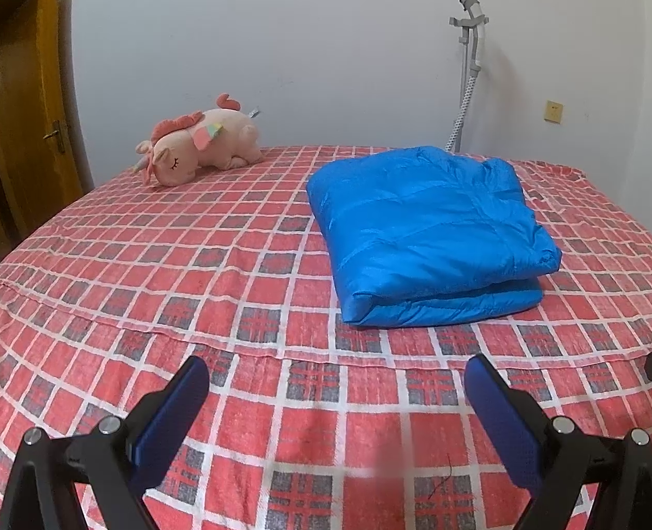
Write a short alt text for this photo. Two gripper arms reach toward a checked bed holding a folded blue quilted item and a plush toy.
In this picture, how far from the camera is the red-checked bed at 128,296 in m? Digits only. 0.333
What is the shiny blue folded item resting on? It is resting on top of the bed's checked cover.
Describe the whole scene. A bed with a red, white and grey checked cover fills most of the view, with a puffy blue folded item and a pink plush toy on it. Behind it are a pale wall with a small yellowish plate-like fitting, a grey stand with a ribbed hose, and a brown door on the left. Two dark gripper arms with blue pads come in from the bottom of the frame.
